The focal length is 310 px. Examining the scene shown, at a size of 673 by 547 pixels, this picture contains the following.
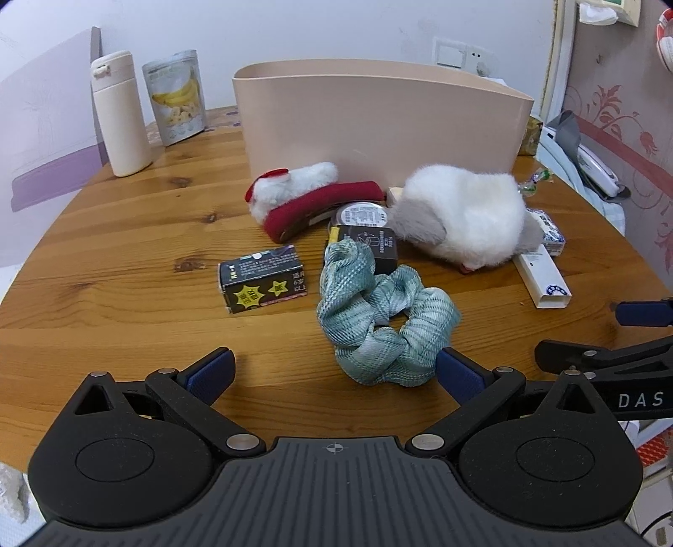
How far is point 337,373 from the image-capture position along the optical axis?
159 mm

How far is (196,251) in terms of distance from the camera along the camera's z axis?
232mm

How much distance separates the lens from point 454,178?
0.203 metres

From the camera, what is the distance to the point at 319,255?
0.751ft

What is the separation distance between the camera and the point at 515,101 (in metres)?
0.215

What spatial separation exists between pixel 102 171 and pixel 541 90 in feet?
3.577

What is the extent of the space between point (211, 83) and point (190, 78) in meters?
0.185

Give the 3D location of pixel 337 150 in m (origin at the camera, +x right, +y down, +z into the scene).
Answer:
(0.002, -0.100, 0.236)

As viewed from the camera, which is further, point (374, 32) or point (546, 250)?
point (374, 32)

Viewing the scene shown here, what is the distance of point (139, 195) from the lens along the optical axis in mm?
308

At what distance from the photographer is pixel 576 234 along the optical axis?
266mm

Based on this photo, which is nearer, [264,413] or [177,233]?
[264,413]

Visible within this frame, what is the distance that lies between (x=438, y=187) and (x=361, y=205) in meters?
0.063

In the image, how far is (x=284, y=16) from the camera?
0.490 meters

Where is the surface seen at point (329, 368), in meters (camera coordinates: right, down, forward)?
(-0.003, 0.049, 0.162)

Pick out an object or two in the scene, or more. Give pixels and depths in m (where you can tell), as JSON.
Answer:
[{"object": "red-and-white plush clip", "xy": [311, 198], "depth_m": 0.221}, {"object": "small dark box", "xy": [375, 247]}, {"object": "teal scrunchie", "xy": [381, 320], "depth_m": 0.156}, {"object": "cream bottle", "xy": [120, 114], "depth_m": 0.294}, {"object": "beige bin", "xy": [379, 122], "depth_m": 0.221}]

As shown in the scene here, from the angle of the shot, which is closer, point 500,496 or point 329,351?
point 500,496

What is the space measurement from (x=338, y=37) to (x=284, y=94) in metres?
0.521
